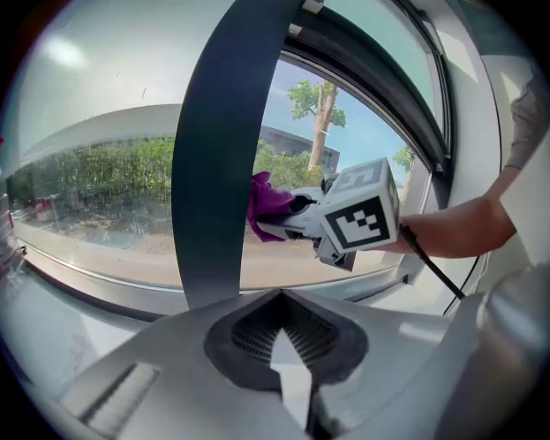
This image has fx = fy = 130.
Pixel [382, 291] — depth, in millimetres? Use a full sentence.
Relative to the camera, pixel [382, 291] sits at a depth of 436 mm.
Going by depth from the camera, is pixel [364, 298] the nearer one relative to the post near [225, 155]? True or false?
false
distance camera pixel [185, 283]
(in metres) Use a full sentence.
Pixel [185, 283] appears at a camera distance of 0.143 m.
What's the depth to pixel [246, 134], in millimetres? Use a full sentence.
In this image, the depth of pixel [246, 134] is roughly 113 mm.
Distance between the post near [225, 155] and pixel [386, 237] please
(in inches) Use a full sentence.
The direct distance between the post near [225, 155] and pixel [386, 237] works out to 6.8 in.
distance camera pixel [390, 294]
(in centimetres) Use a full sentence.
The z-distance from the camera to pixel [390, 294] is 41.1 cm.
